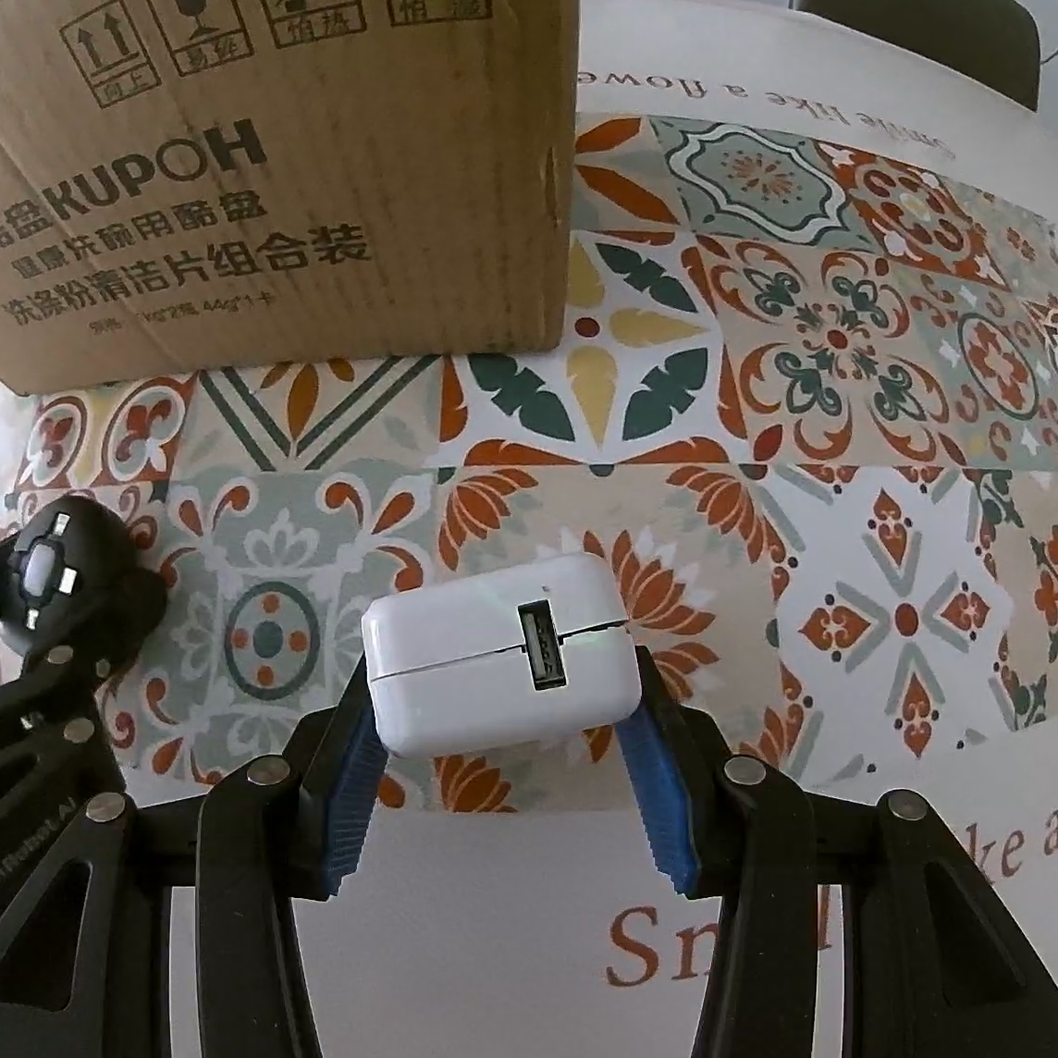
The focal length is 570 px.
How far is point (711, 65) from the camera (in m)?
0.255
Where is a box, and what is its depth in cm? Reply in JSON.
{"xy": [267, 121], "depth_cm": 8.7}
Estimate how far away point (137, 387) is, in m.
0.179
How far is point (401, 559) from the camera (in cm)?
15.1
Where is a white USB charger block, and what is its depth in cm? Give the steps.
Pixel: (509, 656)
Opposite edges: (368, 680), (628, 634)
Size in the image = √((628 − 368)² + (680 − 634)²) = 264 px
Actual size ≈ 4.1 cm
Depth = focal length × actual size / size in the image = 570 × 4.1 / 264 = 8.9 cm
